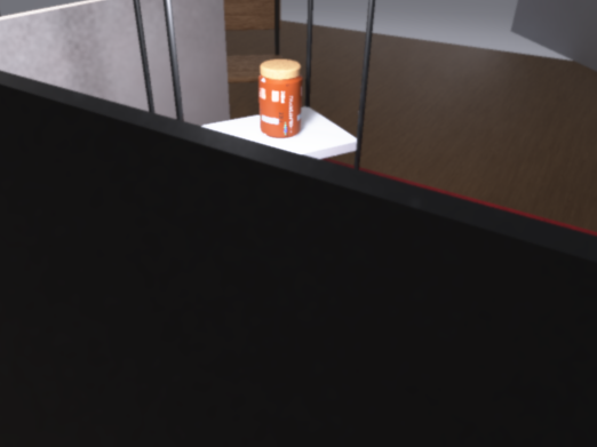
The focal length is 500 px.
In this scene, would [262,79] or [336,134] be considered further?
[336,134]

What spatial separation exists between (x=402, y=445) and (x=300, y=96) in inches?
23.60

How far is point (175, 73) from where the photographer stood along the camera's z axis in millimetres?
623

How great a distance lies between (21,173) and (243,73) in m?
2.370

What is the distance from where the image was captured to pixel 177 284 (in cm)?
36.4

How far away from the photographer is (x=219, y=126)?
34.29 inches

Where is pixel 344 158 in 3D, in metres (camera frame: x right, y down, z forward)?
(0.262, -0.370, 2.866)

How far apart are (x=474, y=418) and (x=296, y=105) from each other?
0.615 m

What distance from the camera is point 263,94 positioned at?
0.795 m

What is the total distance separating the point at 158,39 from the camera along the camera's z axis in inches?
46.95

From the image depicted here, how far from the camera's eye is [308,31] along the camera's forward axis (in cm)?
87.7

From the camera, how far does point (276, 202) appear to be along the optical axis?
0.274m

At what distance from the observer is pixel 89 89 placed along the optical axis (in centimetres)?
106.9

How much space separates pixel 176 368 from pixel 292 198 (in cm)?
23.3

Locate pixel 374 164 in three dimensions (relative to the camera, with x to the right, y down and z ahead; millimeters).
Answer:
(421, -331, 2813)
